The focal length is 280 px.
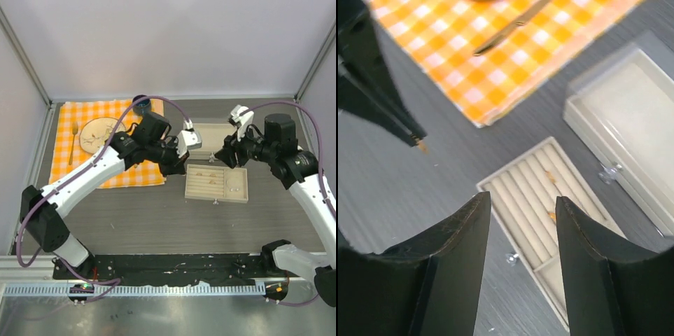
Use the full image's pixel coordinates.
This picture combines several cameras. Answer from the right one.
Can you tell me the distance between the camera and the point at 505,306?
1.244ft

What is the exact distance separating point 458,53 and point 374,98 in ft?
1.113

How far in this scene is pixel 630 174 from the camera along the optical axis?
13.29 inches

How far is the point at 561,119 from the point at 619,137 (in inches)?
3.91

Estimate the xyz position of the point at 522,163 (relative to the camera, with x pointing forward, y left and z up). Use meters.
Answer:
(0.407, -0.025, 0.007)

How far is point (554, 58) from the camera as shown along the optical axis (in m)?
0.453

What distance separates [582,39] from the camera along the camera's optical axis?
454 millimetres

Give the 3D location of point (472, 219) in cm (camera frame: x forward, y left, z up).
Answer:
(10.6, 1.3, -2.0)

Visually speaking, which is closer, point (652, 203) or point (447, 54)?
point (652, 203)

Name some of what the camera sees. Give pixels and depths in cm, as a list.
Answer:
- beige box (652,126): 36.9 cm

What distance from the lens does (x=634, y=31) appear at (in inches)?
17.80

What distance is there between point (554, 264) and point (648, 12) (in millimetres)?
454

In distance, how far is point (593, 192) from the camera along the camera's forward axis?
370 mm

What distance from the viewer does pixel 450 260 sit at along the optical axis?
77 millimetres

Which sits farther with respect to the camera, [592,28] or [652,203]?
[592,28]

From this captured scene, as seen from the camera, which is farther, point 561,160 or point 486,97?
point 486,97

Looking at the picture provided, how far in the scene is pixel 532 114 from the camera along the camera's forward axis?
44.1 centimetres

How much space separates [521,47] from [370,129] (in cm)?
28.8
